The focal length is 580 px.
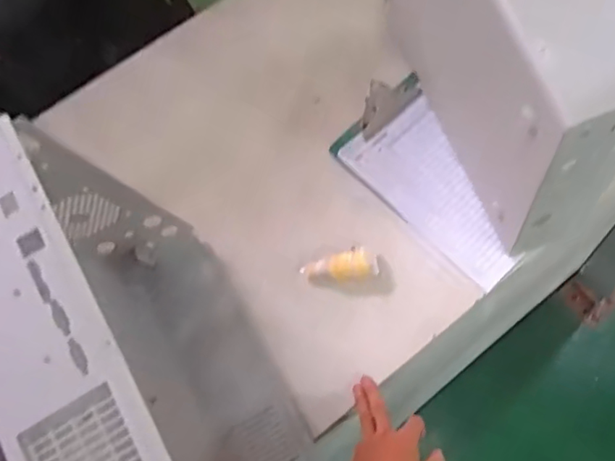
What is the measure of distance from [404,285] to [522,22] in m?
0.363

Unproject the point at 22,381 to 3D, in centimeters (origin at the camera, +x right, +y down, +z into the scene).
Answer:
(-20.4, 11.7, 47.9)

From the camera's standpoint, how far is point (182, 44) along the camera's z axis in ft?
3.182

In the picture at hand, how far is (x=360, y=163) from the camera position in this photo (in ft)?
2.824

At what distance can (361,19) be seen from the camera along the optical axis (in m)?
0.932

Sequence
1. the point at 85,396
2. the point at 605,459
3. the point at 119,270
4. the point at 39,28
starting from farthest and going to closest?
the point at 39,28 > the point at 605,459 > the point at 119,270 > the point at 85,396

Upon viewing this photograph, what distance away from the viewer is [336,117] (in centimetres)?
90.3

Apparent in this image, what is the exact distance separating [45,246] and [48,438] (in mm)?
146

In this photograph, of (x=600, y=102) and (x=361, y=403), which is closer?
(x=600, y=102)

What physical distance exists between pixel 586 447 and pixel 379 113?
3.574 ft

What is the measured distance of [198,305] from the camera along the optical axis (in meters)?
0.826

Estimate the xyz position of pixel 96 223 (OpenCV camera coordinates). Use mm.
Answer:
(-225, 0, 737)

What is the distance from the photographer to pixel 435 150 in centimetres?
84.4

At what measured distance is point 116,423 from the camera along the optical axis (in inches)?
17.56

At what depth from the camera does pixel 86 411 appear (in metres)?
0.457

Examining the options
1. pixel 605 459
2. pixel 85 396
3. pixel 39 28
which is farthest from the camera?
pixel 39 28

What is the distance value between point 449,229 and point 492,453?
0.890m

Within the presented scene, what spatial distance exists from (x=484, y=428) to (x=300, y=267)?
900mm

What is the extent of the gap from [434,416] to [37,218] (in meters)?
1.149

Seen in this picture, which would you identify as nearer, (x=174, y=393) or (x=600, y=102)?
(x=600, y=102)

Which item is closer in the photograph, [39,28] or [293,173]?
[293,173]

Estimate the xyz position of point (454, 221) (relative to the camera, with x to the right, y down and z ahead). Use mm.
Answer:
(207, -13, 797)

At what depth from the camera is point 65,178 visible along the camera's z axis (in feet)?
2.165
